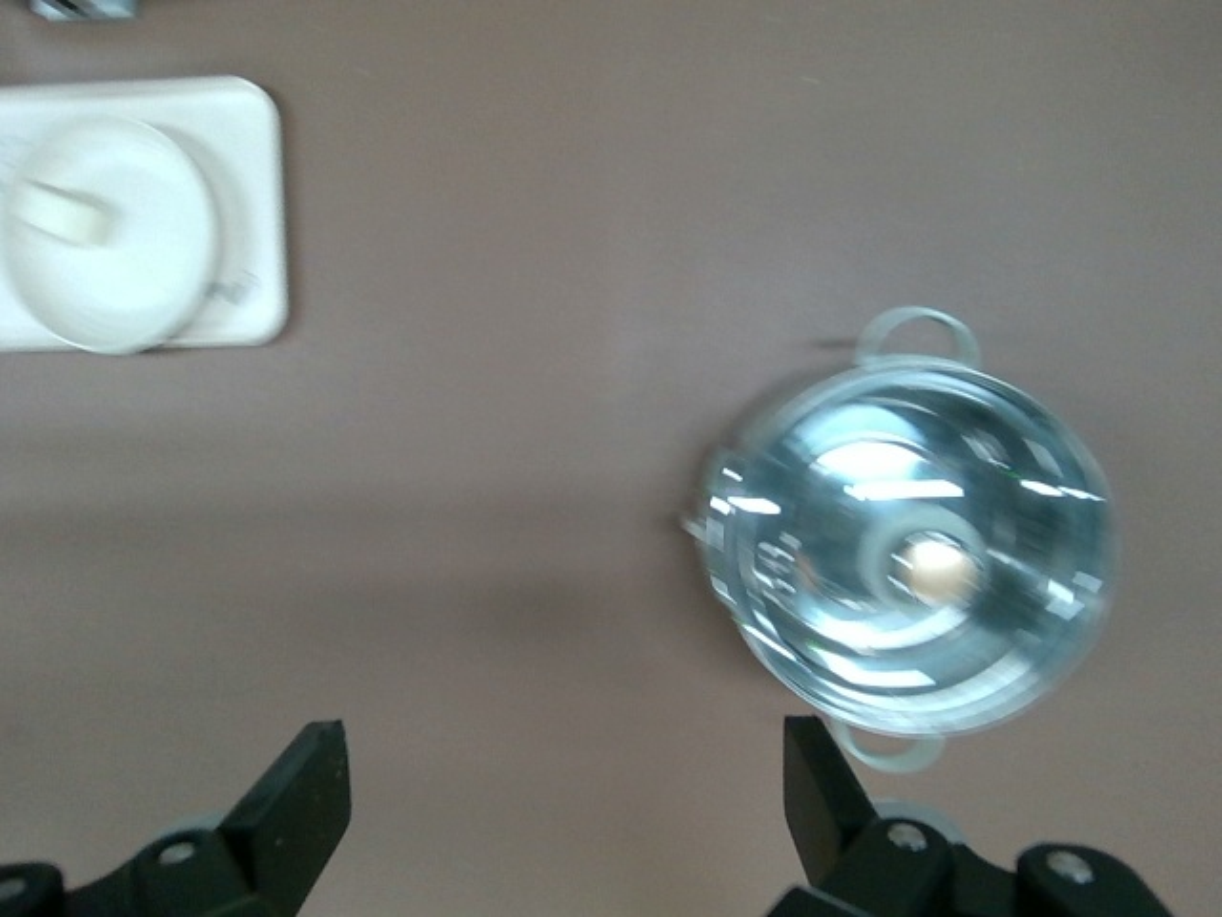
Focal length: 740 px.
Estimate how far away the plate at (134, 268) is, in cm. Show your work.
True span ≈ 20.1 cm
Edges: (110, 117), (110, 352)
Span in the image = 352 - 117 = 235 px
Depth = focal length · true span / span in the image = 740 · 20.1 / 235 = 63.3 cm
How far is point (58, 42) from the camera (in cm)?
63.4
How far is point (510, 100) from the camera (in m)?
0.601
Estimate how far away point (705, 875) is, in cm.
64.4
